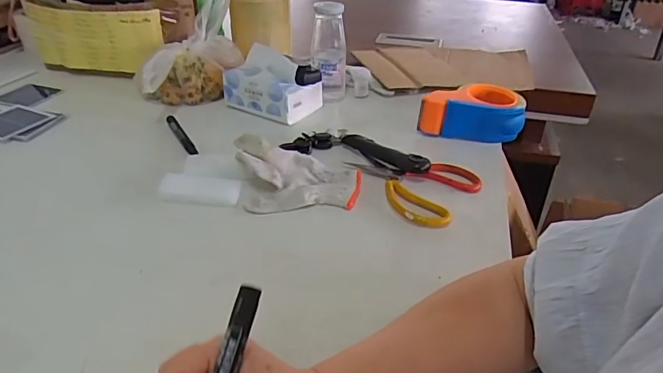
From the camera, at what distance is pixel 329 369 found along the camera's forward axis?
344 mm

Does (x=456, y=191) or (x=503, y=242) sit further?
(x=456, y=191)

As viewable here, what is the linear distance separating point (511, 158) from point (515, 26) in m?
0.490

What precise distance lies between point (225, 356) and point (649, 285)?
0.251m

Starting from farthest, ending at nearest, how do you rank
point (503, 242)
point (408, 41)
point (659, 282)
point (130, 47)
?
point (408, 41) > point (130, 47) > point (503, 242) > point (659, 282)

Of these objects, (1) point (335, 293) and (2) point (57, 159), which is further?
(2) point (57, 159)

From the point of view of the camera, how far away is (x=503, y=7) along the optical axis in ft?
4.741

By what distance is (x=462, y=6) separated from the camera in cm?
145.9

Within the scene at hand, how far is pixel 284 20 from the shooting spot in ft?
2.898

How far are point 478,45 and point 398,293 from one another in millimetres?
856

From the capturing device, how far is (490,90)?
0.769 meters

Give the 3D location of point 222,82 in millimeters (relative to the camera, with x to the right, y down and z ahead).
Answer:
(-189, -182, 844)

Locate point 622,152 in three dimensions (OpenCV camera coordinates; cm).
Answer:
(137.5, -16.1, 222.6)

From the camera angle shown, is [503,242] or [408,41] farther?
[408,41]

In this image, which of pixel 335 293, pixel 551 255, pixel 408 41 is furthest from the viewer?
pixel 408 41

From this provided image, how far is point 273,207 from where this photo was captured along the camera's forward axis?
0.587 meters

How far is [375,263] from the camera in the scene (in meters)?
0.525

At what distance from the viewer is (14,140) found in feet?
2.346

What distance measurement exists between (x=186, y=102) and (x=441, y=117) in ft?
1.396

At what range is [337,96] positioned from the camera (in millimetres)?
876

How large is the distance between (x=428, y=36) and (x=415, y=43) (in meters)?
0.065

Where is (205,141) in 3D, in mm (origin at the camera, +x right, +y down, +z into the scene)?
(-181, -65, 704)

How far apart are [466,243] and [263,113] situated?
0.403m
